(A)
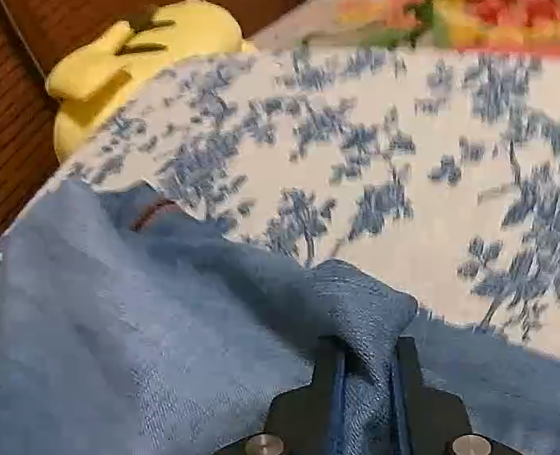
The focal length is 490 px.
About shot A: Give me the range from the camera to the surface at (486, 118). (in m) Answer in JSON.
{"result_m": 0.23}

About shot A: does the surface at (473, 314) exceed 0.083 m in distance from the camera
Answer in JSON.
{"result": true}

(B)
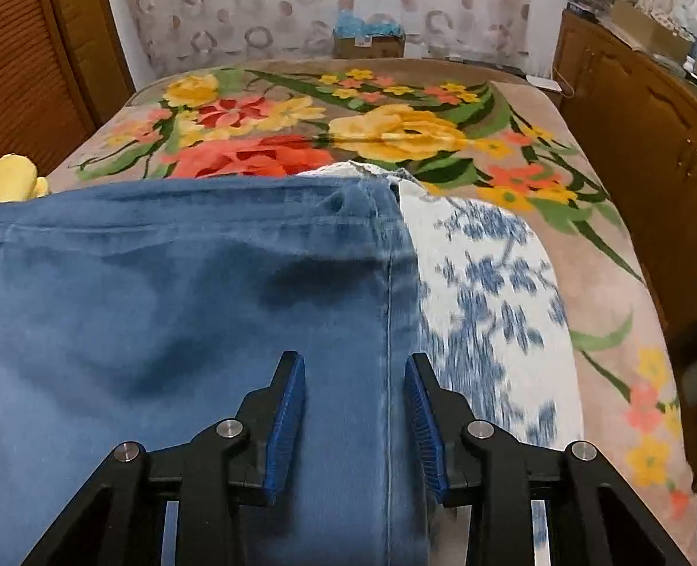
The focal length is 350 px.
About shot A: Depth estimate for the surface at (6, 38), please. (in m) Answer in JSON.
{"result_m": 0.72}

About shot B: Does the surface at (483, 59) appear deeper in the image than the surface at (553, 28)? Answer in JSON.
{"result": true}

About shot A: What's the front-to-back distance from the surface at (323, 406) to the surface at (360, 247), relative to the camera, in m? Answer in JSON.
{"result_m": 0.11}

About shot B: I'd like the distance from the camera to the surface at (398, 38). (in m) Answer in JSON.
{"result_m": 1.42}

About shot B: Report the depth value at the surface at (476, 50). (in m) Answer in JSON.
{"result_m": 1.48}

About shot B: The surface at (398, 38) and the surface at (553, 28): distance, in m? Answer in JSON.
{"result_m": 0.81}

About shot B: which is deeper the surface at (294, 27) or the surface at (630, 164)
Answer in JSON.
{"result": "surface at (294, 27)"}

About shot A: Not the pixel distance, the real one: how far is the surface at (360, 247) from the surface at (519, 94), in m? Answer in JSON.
{"result_m": 0.12}

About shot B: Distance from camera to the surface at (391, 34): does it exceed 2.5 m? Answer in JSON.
{"result": false}

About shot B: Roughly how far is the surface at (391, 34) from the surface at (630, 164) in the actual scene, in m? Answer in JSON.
{"result_m": 1.22}

